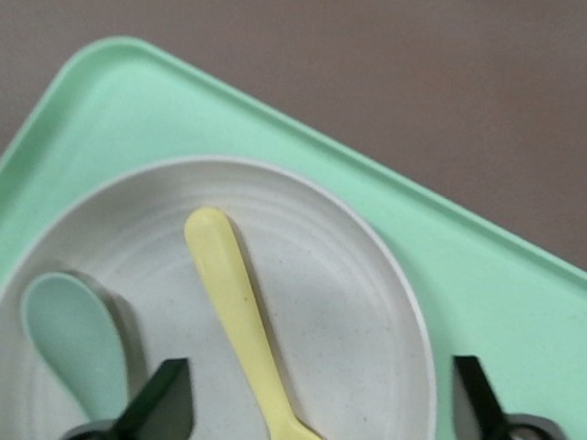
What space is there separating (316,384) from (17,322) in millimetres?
137

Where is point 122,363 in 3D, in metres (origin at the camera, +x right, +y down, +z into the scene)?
(-0.073, 0.061, 0.249)

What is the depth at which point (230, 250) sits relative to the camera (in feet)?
0.826

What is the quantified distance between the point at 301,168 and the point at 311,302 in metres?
0.063

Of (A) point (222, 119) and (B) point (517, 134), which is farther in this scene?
(A) point (222, 119)

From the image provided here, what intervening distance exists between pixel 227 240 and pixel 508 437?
162 mm

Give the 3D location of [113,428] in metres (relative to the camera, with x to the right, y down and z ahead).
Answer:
(-0.040, 0.046, 0.130)

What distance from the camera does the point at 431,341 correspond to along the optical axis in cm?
23.4

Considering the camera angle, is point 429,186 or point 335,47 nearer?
point 429,186

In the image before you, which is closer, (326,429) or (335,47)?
(326,429)

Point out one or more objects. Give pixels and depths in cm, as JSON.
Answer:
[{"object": "fork", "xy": [257, 357], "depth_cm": 24.3}, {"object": "spoon", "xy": [79, 339], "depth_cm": 25.2}]

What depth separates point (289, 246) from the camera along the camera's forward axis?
0.829 ft

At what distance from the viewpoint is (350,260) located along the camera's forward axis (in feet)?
0.803

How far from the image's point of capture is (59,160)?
0.950 feet

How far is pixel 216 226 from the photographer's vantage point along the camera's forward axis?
253mm

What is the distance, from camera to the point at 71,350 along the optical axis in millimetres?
252

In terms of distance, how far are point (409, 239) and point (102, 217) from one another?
141 millimetres

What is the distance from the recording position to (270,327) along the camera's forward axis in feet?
0.817
